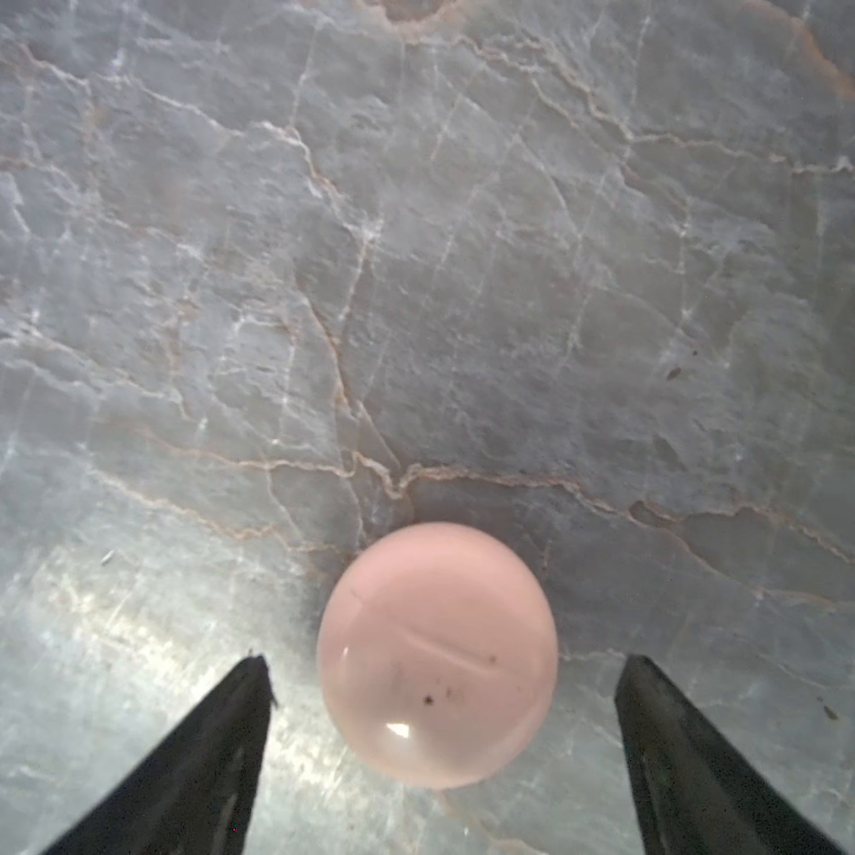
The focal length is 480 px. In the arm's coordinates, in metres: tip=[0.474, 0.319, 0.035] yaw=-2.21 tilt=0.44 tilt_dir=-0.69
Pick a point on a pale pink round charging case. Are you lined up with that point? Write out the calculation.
Pale pink round charging case: pixel (438, 654)
Going straight down, the gripper lands at: (438, 685)
Error right in the picture: about -0.001 m
Error up in the picture: about 0.006 m
Picture right, in the arm's axes = (cos(yaw), sin(yaw)) = (cos(-2.21), sin(-2.21)) = (-0.597, -0.803)
Picture up, in the arm's axes = (-sin(yaw), cos(yaw)) = (0.803, -0.597)
Move = error right * picture right + error up * picture up = -0.001 * (-0.597, -0.803) + 0.006 * (0.803, -0.597) = (0.005, -0.003) m
Goal = tip + move = (0.474, 0.319) + (0.005, -0.003) = (0.479, 0.316) m
Distance to move = sqrt(0.005^2 + (-0.003)^2) = 0.006 m
Lined up (within 0.02 m)? 0.006 < 0.02, so yes
